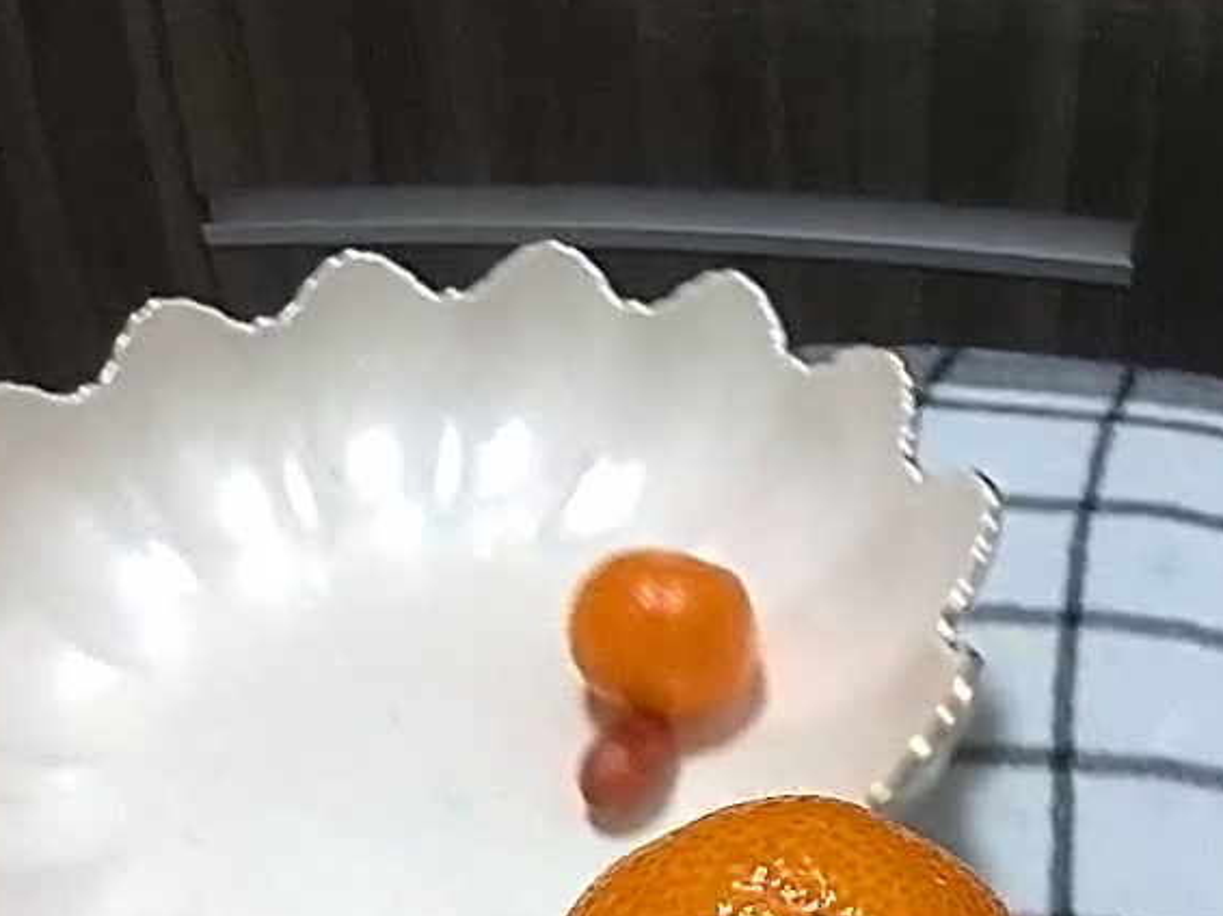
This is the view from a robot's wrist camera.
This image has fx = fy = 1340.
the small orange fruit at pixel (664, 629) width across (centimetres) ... 4.2
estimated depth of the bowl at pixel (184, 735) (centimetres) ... 31.9
